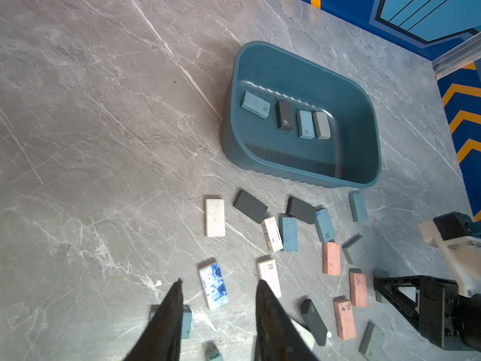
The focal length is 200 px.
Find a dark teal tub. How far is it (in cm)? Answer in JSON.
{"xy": [340, 161], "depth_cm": 35.3}
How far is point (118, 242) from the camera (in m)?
0.222
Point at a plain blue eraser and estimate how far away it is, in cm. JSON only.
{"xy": [356, 198], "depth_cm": 34.7}
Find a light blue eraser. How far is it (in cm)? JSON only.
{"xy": [304, 115], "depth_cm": 34.1}
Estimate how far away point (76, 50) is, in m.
0.251
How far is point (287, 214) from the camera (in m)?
0.299
